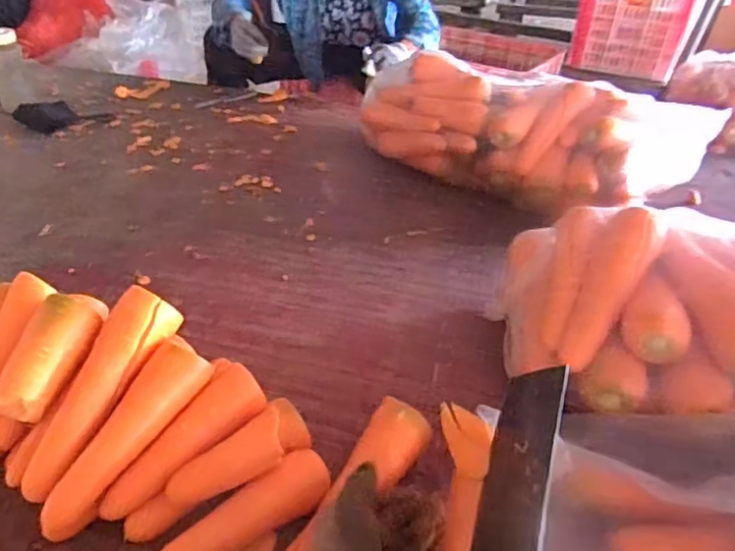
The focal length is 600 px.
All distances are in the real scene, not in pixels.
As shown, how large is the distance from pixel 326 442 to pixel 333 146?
2.347 feet

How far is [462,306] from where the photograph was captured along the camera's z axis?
0.839m

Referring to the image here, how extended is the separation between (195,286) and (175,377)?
28.6 centimetres

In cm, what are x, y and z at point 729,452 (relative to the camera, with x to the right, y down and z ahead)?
(28.1, 13.9, 49.9)

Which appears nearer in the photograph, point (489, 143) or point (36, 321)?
point (36, 321)

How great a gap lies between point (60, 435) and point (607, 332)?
526 mm

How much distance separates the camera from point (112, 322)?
56.6 centimetres

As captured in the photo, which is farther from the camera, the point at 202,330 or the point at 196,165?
the point at 196,165

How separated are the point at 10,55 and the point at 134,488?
1.063 metres

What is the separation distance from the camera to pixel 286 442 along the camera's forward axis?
57.8cm

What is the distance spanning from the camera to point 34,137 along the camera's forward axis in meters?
1.172

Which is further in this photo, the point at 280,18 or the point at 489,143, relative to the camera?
the point at 280,18

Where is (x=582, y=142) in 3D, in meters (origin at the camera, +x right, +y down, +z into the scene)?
(0.320, -0.200, 0.947)

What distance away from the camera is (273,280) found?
2.817 ft

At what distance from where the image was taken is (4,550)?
0.543m

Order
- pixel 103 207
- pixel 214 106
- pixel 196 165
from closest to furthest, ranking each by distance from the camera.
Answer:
pixel 103 207 < pixel 196 165 < pixel 214 106

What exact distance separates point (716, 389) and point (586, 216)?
0.213 metres

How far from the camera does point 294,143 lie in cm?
121.3

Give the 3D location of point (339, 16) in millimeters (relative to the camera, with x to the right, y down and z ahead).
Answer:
(-76, -665, 1556)

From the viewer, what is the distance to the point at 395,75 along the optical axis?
116.6cm

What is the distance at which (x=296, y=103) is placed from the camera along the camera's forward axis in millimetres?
1403

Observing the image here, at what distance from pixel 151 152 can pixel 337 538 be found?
2.982 feet

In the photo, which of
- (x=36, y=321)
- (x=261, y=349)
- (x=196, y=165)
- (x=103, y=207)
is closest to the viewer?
(x=36, y=321)
